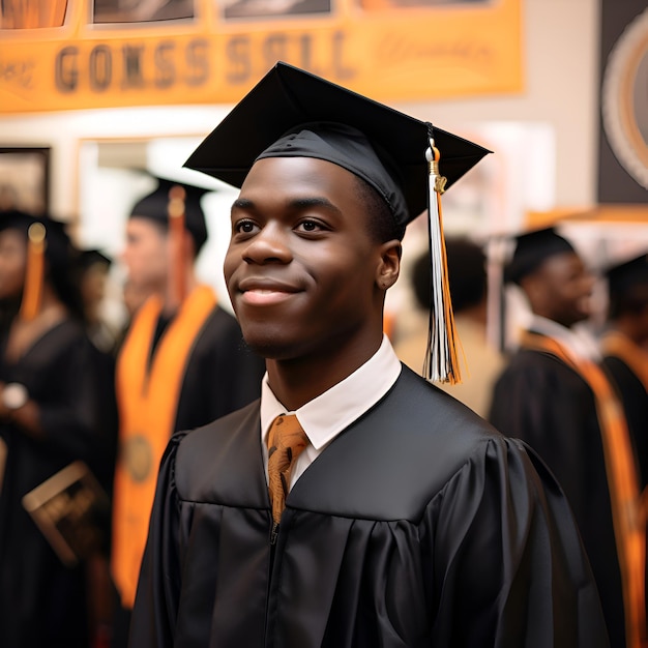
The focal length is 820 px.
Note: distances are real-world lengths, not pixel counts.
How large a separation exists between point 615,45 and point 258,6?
1333 mm

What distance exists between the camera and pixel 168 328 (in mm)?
3240

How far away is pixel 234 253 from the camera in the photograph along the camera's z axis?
1.40 metres

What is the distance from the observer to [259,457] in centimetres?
148

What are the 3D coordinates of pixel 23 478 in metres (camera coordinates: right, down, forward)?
(-1.20, 0.62, 3.26)

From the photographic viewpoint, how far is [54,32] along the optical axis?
3.04 metres

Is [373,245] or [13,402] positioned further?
[13,402]

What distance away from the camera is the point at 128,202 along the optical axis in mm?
3258

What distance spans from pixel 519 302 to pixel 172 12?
5.62 feet

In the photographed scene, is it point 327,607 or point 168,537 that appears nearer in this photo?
point 327,607

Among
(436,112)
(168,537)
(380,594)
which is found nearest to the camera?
(380,594)

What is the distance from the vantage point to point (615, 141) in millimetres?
3039

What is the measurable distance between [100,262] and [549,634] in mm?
2475

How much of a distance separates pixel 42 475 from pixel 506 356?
1.89 metres

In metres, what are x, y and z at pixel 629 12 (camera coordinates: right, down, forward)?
(1.13, -1.15, 3.03)

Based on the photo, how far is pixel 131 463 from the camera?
322 centimetres

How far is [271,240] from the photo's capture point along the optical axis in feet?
4.34

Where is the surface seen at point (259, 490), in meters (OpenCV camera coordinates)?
(-0.11, 0.29, 1.44)

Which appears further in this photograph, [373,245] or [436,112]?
[436,112]

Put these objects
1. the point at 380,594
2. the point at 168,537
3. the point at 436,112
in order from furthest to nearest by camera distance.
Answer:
the point at 436,112
the point at 168,537
the point at 380,594

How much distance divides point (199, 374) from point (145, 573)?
1564 millimetres

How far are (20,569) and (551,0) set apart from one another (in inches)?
118

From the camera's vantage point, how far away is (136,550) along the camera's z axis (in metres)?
3.15
